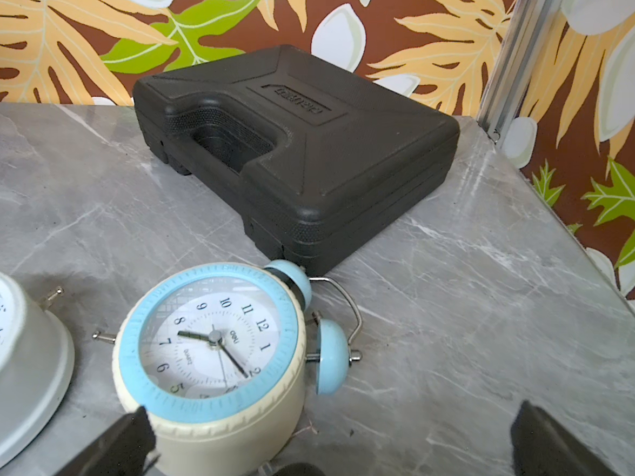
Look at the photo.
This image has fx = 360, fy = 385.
Query: Is the closest approach of the TCP's axis to the teal alarm clock within 5cm? Answer yes or no.
Result: no
Query: Along the approach direction, how far is the teal alarm clock past the fingertips (centimetres)?
Result: 6.0
